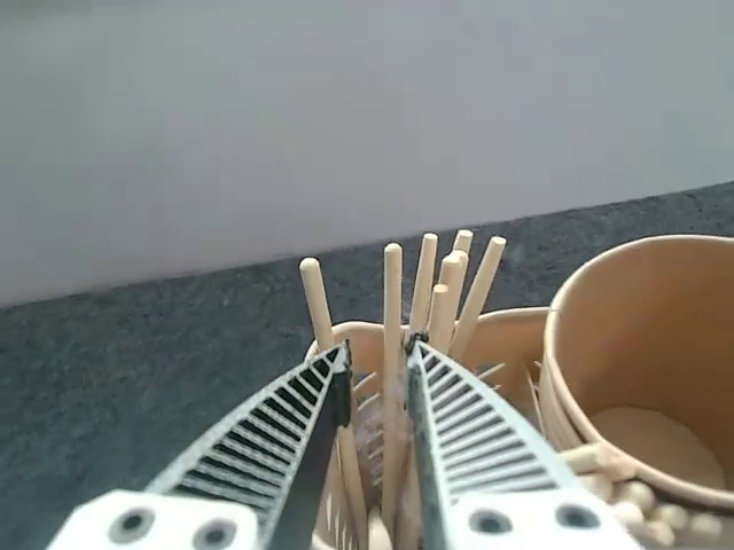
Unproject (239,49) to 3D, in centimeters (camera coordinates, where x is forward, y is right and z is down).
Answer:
(30.5, -7.5, -13.1)

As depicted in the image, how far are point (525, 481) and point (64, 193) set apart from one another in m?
0.37

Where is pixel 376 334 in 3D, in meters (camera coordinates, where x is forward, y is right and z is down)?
(0.182, 0.004, 0.021)

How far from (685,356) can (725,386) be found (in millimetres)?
15

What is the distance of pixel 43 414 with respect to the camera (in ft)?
1.16

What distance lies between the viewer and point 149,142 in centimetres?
34.2

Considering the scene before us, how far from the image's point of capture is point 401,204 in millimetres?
413

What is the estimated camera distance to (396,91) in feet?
1.11

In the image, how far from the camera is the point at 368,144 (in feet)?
1.21

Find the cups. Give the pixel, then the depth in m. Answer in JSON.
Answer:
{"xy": [642, 344], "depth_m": 0.176}

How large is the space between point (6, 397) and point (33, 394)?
0.02 metres

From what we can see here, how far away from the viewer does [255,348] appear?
0.37 m

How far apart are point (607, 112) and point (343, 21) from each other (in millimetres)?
202

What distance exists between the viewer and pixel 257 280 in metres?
0.42

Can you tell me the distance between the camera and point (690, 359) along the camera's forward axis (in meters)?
0.17

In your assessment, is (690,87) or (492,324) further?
(690,87)

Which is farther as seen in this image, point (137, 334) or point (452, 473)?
point (137, 334)

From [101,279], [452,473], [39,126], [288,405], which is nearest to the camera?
[452,473]
